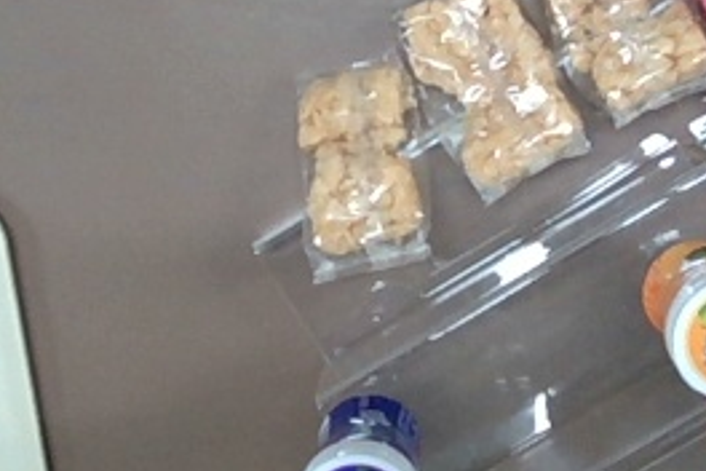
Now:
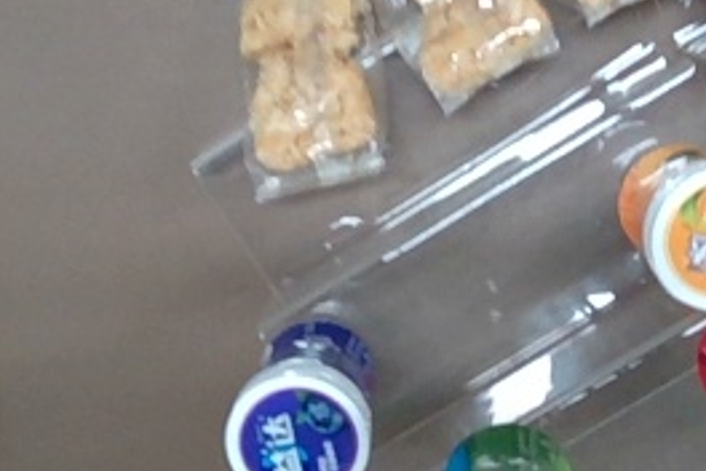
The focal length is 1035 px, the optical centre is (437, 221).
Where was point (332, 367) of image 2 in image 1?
[387, 444]
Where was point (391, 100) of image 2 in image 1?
[435, 188]
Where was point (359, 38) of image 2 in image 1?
[407, 133]
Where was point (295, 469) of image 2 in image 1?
out of view
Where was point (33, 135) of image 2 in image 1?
[107, 214]
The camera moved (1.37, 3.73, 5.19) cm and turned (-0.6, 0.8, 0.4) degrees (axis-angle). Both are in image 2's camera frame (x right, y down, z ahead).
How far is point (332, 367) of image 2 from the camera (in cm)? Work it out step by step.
Match in image 1: (387, 444)
Lens distortion: small
With the camera's turn undone = (387, 444) rotated by (0.6, -0.8, -0.4) degrees = (374, 433)
Shift in y = 433 − 367 = 66 px
Pixels from centre = 433 − 221 = 212 px
Depth = (focal length × move down − pixels from centre × move ahead) / shift = (1035 × 3.73 − 212 × 5.19) / 66 = (3860.55 − 1100.28) / 66 = 2760.27 / 66 = 41.8 cm
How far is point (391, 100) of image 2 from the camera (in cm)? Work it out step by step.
Match in image 1: (435, 188)
Lens distortion: small
With the camera's turn undone = (435, 188) rotated by (0.6, -0.8, -0.4) degrees = (420, 177)
Shift in y = 177 − 100 = 77 px
Pixels from centre = 177 − 221 = -44 px
Depth = (focal length × move down − pixels from centre × move ahead) / shift = (1035 × 3.73 − (-44) × 5.19) / 77 = (3860.55 − (-228.36)) / 77 = 4088.91 / 77 = 53.1 cm
